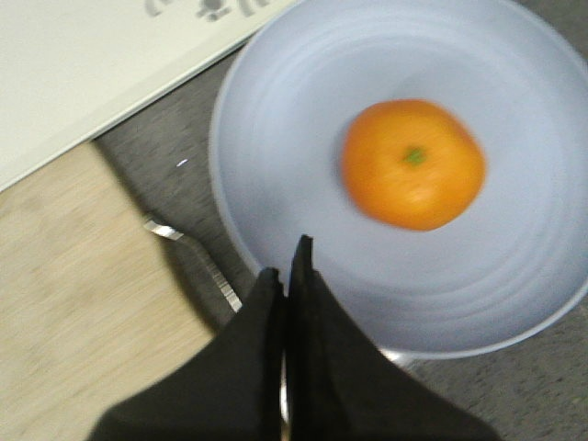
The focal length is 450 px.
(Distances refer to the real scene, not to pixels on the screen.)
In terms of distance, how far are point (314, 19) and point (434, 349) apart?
0.203m

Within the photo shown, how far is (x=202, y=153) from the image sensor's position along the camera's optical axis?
29.0cm

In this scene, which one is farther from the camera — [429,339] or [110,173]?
[110,173]

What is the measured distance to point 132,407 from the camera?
5.5 cm

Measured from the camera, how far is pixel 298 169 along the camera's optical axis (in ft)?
0.929

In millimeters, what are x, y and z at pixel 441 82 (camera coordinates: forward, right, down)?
(290, 94, -76)

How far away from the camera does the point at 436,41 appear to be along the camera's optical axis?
0.948 ft

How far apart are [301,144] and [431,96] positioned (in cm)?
8.8

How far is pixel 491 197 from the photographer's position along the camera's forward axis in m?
0.276

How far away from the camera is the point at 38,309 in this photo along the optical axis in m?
0.262

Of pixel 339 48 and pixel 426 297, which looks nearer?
pixel 426 297

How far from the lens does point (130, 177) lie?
0.945ft

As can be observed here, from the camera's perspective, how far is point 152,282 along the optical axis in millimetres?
262

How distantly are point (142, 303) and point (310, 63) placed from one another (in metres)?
0.178

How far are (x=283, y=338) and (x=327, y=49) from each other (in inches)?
8.78

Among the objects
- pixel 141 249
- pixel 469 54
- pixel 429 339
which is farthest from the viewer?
pixel 469 54

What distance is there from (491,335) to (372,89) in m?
0.161

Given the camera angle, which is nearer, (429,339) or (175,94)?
(429,339)

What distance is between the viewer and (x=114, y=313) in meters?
0.260

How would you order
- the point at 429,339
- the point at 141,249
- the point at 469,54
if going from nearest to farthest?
the point at 429,339, the point at 141,249, the point at 469,54

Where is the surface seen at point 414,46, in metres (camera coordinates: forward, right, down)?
(0.292, 0.077, -0.099)

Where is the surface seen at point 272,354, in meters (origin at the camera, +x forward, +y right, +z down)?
(0.081, -0.004, 0.028)

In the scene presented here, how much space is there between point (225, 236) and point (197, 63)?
11.3 centimetres
